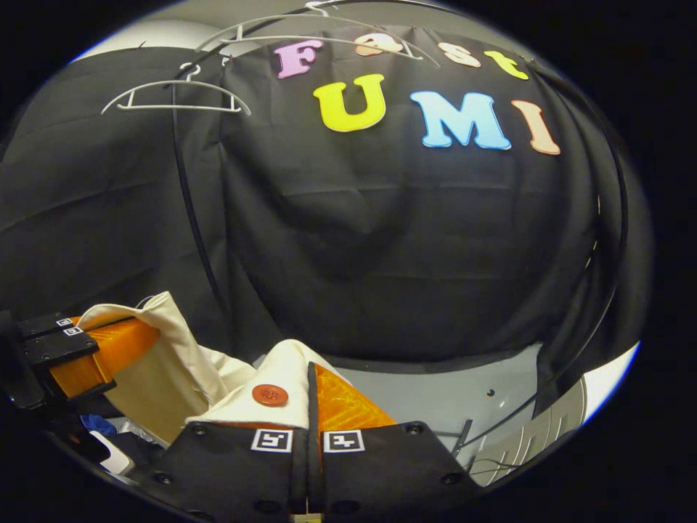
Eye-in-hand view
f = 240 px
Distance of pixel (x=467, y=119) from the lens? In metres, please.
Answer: about 0.605 metres
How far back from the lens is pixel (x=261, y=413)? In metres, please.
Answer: about 0.074 metres
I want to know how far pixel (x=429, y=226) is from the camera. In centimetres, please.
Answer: about 74.1 centimetres
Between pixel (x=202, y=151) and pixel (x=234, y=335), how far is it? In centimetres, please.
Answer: about 93.9 centimetres
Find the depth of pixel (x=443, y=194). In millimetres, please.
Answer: about 705 millimetres
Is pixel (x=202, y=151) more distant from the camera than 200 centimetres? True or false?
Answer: false
